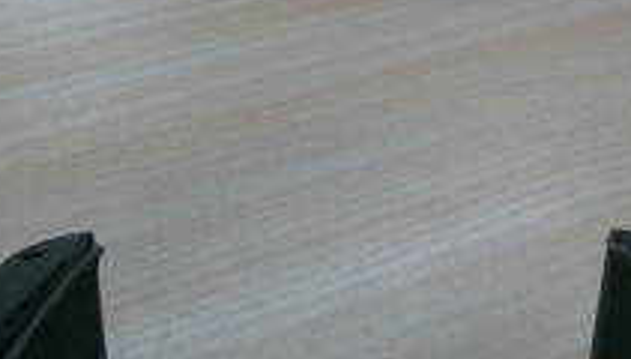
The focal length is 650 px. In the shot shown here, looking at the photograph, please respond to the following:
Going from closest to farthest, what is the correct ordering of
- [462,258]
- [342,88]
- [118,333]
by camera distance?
1. [118,333]
2. [462,258]
3. [342,88]

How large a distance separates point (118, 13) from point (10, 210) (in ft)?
0.20

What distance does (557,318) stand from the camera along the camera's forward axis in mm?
135

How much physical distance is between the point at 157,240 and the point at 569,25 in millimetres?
131

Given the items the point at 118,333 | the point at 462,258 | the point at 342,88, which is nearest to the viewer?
the point at 118,333

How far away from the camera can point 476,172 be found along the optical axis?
154 mm

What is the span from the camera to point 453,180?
0.15 metres

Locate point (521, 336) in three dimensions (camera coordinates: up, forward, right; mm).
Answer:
(-32, 132, 42)

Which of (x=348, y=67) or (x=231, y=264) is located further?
(x=348, y=67)

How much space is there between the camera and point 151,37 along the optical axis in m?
0.16

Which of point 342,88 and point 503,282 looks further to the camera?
point 342,88

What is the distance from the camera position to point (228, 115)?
152 mm

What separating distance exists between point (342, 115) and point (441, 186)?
2.9 centimetres

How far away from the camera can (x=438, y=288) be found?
0.14m

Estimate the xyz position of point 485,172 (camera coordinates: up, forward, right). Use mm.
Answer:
(2, 154, 40)

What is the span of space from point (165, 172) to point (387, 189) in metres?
0.05

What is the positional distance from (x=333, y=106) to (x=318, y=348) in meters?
0.06

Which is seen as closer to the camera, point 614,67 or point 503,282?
point 503,282

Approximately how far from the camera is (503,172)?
15.5cm

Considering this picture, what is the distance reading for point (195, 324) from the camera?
0.12 metres

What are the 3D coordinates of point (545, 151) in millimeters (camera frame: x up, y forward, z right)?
(7, 160, 56)

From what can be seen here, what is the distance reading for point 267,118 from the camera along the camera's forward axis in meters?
0.15
